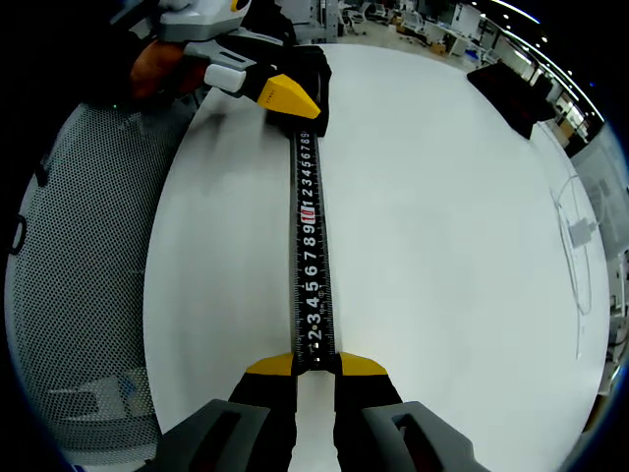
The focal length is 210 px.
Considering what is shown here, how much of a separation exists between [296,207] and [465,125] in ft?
0.904

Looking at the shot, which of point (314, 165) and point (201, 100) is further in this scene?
point (201, 100)

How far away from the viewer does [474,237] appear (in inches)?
5.89

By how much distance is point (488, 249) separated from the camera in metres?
0.146

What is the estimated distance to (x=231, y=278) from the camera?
0.144 metres

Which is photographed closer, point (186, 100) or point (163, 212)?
point (163, 212)

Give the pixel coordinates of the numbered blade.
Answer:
(310, 226)

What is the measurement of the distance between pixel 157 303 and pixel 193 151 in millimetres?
167

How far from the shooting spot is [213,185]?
6.72 inches

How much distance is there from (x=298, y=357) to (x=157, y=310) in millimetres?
130

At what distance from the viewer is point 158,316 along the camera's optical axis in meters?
0.134

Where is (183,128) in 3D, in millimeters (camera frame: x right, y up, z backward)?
(-191, 175, -216)

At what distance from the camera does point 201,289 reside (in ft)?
0.464

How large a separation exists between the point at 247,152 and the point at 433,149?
0.639 ft

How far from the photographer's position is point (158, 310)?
5.34 inches

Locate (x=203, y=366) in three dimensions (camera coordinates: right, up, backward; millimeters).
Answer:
(-85, -88, -123)

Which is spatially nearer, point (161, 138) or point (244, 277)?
point (244, 277)

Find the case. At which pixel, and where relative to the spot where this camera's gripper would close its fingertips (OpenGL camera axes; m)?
[313, 74], offset (-0.007, 0.219, -0.012)

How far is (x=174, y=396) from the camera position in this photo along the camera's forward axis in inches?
4.42
